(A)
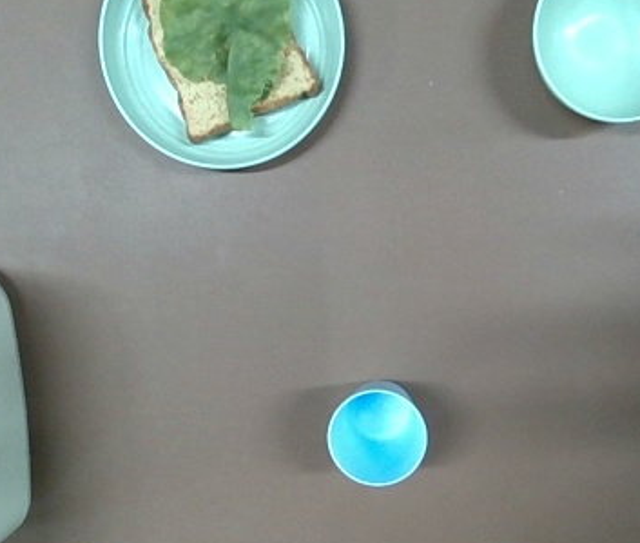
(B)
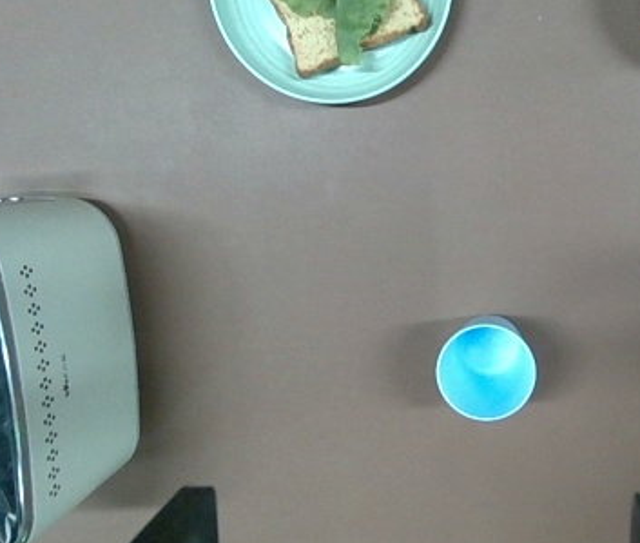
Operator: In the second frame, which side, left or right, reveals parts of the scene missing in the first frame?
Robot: left
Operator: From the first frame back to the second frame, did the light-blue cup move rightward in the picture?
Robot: yes
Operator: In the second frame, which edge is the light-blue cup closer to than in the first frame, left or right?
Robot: right
